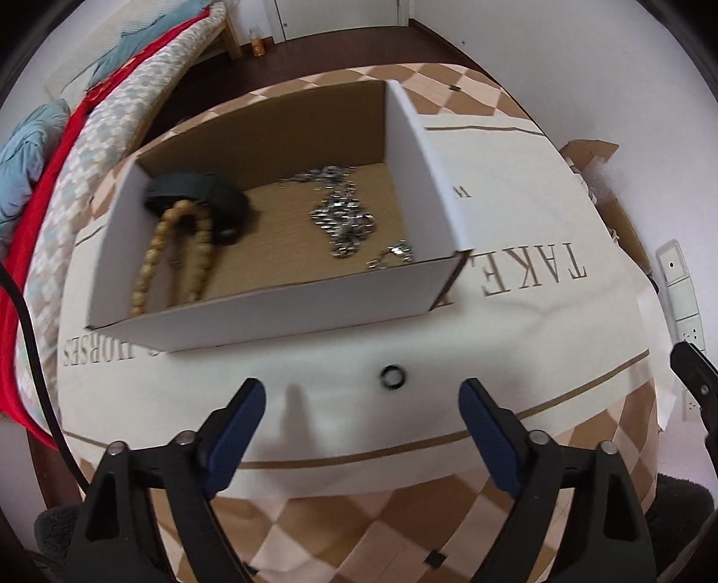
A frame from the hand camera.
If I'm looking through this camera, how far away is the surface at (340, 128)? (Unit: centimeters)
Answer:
14.9 cm
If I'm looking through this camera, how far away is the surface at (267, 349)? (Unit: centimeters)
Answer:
15.0 cm
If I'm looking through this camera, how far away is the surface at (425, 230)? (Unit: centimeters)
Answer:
12.1 cm
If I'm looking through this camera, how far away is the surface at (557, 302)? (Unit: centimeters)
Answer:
14.7 cm
